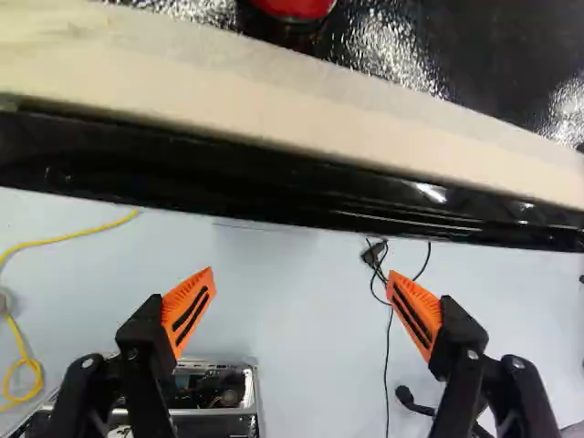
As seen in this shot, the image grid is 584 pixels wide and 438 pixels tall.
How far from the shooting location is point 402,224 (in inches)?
5.86

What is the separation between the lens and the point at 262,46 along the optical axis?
11.5 cm

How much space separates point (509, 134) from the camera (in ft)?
0.53

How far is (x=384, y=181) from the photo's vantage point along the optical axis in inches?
5.46

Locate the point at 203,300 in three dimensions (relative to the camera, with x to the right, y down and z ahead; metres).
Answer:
(-0.073, 0.055, 0.163)

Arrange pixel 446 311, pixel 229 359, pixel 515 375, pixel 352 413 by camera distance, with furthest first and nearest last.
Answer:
pixel 352 413, pixel 229 359, pixel 446 311, pixel 515 375

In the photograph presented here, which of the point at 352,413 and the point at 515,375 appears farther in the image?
the point at 352,413

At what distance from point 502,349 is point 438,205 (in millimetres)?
1741

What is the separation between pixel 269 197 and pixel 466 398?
0.419ft

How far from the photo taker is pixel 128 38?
10.0 cm

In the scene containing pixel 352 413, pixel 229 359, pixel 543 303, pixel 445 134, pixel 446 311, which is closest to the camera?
pixel 446 311

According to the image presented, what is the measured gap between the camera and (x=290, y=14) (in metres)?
0.12

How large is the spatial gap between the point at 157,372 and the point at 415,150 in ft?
0.64

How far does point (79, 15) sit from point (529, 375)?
26.4 cm

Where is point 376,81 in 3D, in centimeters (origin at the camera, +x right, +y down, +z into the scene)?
(4.6, -8.9, 13.2)

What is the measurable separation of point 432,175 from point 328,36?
10.8 cm

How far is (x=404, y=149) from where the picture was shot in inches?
5.39

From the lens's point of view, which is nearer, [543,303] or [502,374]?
[502,374]

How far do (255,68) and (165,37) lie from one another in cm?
4.4

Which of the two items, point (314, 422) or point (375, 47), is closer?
point (375, 47)

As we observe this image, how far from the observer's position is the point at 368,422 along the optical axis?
3.404 ft

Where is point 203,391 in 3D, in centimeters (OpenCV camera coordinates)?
(-33.0, 55.4, 73.3)

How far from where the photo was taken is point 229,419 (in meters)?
0.56
